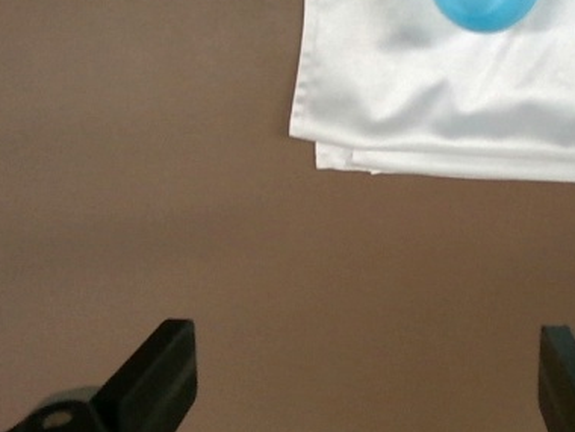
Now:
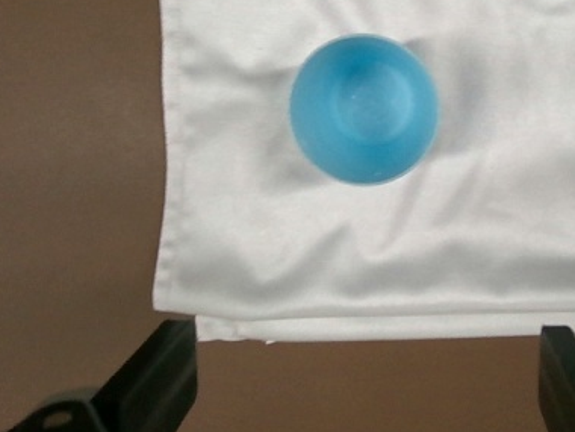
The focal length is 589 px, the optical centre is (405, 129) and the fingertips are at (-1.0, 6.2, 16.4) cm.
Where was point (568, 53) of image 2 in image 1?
out of view
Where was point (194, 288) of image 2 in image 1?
[321, 121]
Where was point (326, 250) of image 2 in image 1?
[428, 100]
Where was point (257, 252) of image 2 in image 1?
[373, 96]
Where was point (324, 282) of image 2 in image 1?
[425, 124]
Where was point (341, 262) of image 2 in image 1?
[439, 110]
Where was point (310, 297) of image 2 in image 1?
[413, 135]
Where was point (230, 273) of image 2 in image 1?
[350, 111]
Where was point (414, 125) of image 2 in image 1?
[511, 1]
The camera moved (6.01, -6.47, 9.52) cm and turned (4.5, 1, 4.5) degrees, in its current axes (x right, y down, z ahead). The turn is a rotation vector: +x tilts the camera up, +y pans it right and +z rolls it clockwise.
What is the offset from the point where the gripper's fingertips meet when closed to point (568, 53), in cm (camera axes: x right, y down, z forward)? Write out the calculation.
In image 1: out of view, so can't triangulate
Depth by eye ≈ 37.4 cm
Right of the camera = (x - centre x) · depth / focal length = (568 - 405) · 37.4 / 589 = 10.4 cm
Down from the camera = (y - centre y) · depth / focal length = (53 - 129) · 37.4 / 589 = -4.8 cm
From the fingertips = (right, down, depth) - fingertips = (10.4, -4.8, 37.4) - (-1.0, 6.2, 16.4) = (11.4, -11.0, 21.0) cm
Between the fingers? no
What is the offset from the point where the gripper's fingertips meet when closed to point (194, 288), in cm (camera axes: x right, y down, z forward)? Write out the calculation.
In image 1: (321, 121)
Lens distortion: small
Without the rotation = (321, 121) rotated by (-4.5, -1, -4.5) degrees = (312, 174)
Shift in x = 312 - 194 = 118 px
Pixels from centre = 312 - 405 = -93 px
Depth = (focal length · move right - pixels from centre · move ahead) / shift = (589 · 6.01 - (-93) · 9.52) / 118 = (3539.89 - (-885.36)) / 118 = 4425.25 / 118 = 37.5 cm
Right of the camera ≈ -13.6 cm
Down from the camera ≈ 10.2 cm
From the fingertips = (right, down, depth) - fingertips = (-13.6, 10.2, 37.5) - (-1.0, 6.2, 16.4) = (-12.6, 4.0, 21.1) cm
Between the fingers? no
